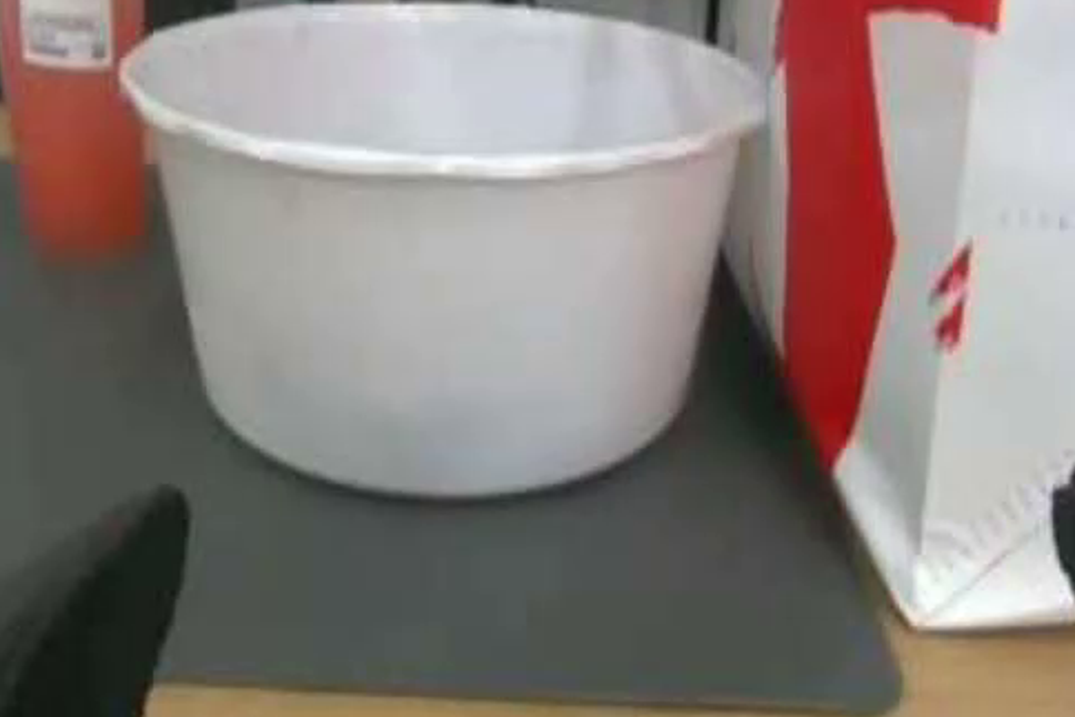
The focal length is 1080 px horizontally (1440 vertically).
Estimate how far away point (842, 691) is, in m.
0.282
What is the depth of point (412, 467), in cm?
34.7
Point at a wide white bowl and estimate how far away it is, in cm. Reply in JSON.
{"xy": [449, 214], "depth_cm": 30.5}
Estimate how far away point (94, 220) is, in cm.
51.7
